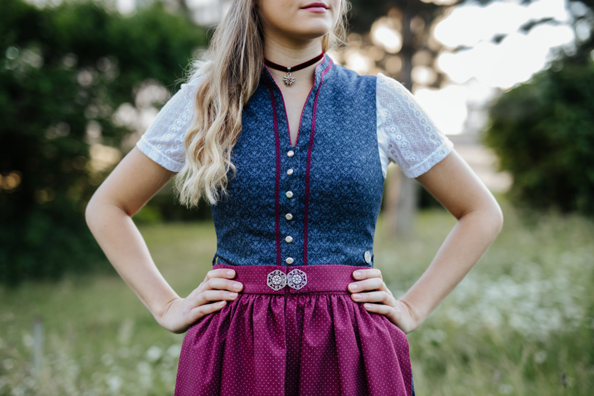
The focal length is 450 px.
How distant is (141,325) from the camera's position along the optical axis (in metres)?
4.81

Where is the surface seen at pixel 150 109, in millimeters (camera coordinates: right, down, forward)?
(-2345, -1423, 7266)

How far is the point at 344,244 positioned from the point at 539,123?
8.47 m

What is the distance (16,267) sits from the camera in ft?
20.6

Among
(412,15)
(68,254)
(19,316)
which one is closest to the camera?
(19,316)

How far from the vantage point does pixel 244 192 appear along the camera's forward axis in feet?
4.26

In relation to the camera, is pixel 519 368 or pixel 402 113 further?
pixel 519 368

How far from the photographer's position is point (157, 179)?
1.51m

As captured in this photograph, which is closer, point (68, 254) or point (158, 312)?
point (158, 312)

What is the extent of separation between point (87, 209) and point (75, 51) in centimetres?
605

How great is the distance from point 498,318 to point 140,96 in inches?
237

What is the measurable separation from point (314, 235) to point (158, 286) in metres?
0.61

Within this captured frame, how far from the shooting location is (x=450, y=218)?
1116cm

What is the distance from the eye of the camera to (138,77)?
6.89m

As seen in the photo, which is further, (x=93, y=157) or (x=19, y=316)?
(x=93, y=157)

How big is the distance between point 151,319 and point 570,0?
340 inches

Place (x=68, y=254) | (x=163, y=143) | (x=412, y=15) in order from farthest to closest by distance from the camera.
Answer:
1. (x=412, y=15)
2. (x=68, y=254)
3. (x=163, y=143)

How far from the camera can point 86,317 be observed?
16.4ft

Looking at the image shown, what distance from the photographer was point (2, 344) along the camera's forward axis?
142 inches

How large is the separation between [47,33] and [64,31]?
0.99 ft

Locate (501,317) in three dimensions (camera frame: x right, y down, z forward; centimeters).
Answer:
(169, 99, 377)

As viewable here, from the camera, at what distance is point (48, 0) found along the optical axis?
258 inches

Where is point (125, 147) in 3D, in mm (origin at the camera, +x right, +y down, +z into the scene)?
(-2686, -791, 7129)
